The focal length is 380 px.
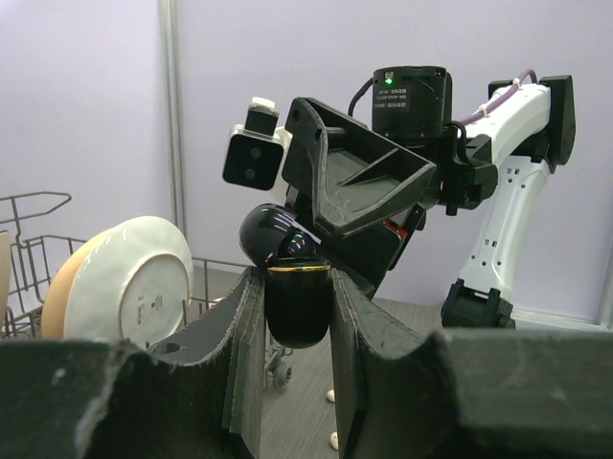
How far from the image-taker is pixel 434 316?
759mm

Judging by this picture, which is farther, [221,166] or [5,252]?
[221,166]

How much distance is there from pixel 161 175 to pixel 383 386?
3.376 feet

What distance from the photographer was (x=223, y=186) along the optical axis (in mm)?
981

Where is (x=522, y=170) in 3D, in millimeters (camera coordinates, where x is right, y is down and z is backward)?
(284, -81, -493)

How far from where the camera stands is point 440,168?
315 mm

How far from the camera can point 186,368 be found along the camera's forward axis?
44 mm

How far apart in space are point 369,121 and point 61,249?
68.5cm

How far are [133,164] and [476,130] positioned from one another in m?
0.787

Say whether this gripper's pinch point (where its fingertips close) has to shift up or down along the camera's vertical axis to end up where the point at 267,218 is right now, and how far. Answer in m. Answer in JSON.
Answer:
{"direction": "up", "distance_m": 0.023}

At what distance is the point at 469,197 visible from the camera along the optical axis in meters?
0.323

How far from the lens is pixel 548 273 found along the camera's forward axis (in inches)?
29.64

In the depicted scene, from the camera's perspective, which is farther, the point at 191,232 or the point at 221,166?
the point at 191,232

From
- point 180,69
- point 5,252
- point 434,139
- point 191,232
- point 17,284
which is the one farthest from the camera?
point 191,232

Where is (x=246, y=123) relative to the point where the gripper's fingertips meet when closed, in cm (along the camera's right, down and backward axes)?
(-4.2, -9.9, -13.3)

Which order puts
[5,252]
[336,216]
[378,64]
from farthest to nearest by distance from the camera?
[378,64] > [5,252] > [336,216]

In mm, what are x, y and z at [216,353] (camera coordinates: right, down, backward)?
(-16, 22, -67)

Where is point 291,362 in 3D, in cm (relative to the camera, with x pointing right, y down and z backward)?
(-2.5, 20.7, -59.2)

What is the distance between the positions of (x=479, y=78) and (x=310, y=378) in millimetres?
629

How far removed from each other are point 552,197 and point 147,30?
96.0cm

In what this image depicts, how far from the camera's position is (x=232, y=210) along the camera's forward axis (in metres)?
0.985

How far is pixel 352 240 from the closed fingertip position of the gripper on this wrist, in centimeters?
9.9

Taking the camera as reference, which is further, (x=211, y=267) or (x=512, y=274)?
(x=211, y=267)

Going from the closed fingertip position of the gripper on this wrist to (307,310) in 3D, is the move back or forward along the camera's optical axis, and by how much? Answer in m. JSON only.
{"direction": "back", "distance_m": 0.022}

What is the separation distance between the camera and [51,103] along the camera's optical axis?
70.1 cm

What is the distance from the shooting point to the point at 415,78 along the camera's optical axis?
27.0 centimetres

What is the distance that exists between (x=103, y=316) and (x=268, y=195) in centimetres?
58.3
